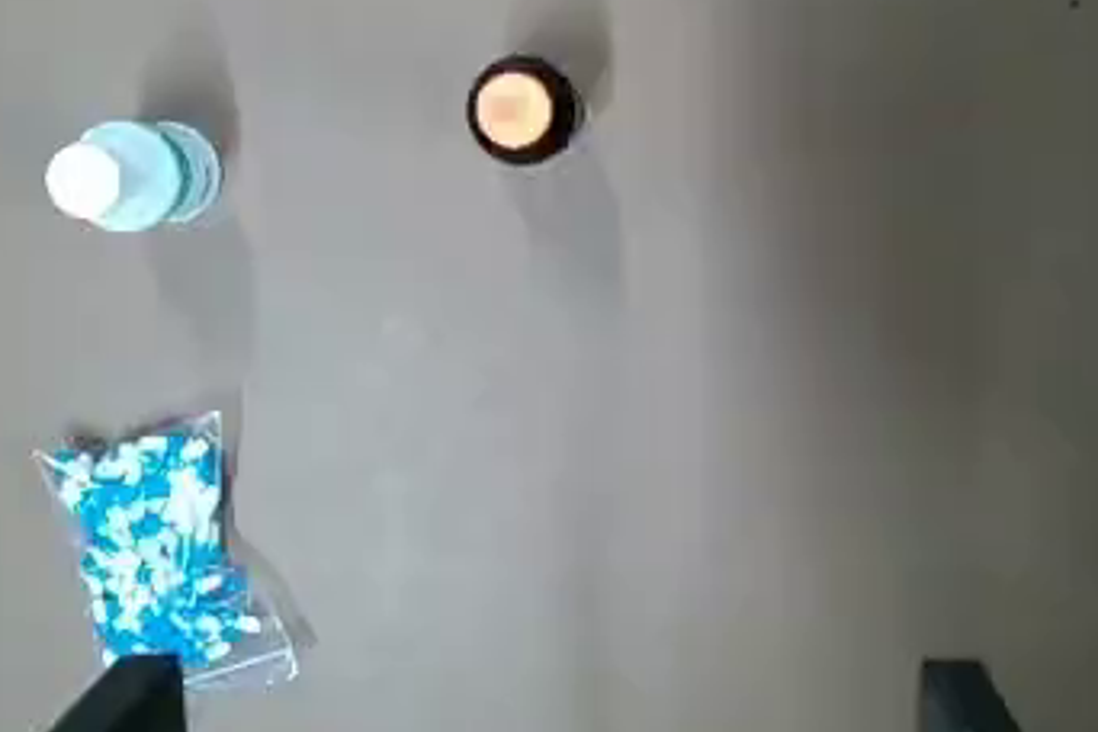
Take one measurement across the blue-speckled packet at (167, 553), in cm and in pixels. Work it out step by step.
Actual span ~ 12.7 cm
Edge pixels: (129, 437), (210, 684)
Apparent span = sqrt((210 - 129)**2 + (684 - 437)**2) = 260 px
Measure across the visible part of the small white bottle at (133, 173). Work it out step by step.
Actual span ~ 4.3 cm
Edge pixels: (133, 123), (133, 229)
Apparent span = 229 - 123 = 106 px
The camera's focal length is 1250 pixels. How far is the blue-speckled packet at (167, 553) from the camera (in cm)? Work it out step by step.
Depth = focal length * actual span / apparent span = 1250 * 12.7 / 260 = 61.1 cm
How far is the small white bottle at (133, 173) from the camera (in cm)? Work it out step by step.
Depth = focal length * actual span / apparent span = 1250 * 4.3 / 106 = 50.7 cm
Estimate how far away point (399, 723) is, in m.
0.607
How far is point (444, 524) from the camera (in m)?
0.596
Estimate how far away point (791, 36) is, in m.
0.570
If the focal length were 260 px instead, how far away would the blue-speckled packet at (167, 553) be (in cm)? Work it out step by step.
Depth = focal length * actual span / apparent span = 260 * 12.7 / 260 = 12.7 cm
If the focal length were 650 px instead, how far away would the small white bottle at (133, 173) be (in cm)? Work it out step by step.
Depth = focal length * actual span / apparent span = 650 * 4.3 / 106 = 26.4 cm
